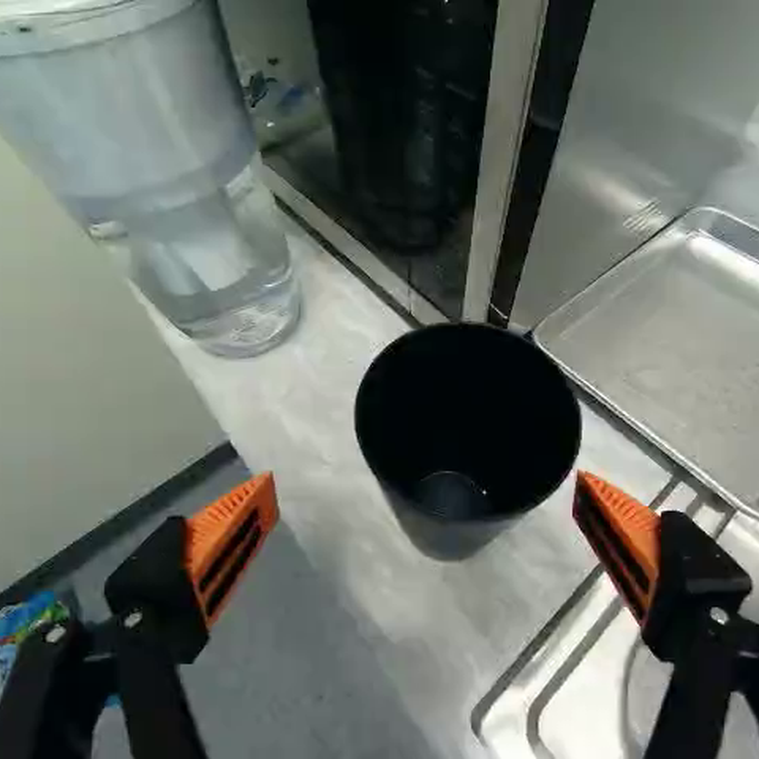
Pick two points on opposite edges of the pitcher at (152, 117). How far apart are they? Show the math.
True span ≈ 12.7 cm
Opposite edges: (59, 200), (228, 50)
Span in pixels = √((228 − 59)² + (200 − 50)²) = 226 px
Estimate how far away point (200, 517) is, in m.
0.140
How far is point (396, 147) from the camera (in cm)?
23.2
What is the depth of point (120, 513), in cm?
105.2
